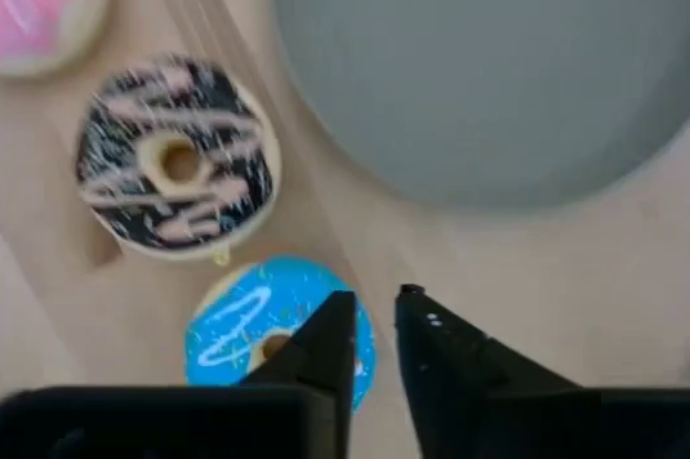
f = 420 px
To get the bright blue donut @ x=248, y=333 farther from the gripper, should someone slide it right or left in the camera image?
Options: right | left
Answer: left
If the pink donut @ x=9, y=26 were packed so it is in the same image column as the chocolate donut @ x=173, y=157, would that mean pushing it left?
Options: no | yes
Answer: no
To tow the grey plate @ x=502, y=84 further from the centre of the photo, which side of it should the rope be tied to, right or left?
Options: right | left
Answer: right
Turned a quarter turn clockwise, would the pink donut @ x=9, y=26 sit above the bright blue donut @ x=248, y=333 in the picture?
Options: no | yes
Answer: yes
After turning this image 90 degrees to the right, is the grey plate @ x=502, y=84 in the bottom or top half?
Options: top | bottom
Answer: bottom
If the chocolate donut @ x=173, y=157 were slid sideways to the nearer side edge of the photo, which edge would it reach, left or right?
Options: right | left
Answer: left
